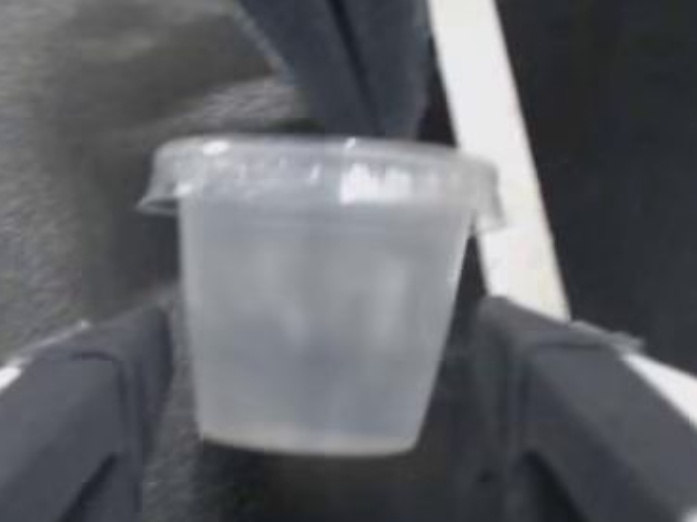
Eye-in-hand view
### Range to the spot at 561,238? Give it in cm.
Approximately 15.6 centimetres.

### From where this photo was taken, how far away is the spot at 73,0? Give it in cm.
The depth is 19.8 centimetres.

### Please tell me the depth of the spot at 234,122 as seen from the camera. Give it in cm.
About 17.7 centimetres from the camera.

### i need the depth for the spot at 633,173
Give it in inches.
Roughly 6.2 inches.

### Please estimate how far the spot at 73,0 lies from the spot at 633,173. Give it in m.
0.096 metres

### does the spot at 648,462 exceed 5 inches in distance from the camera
no

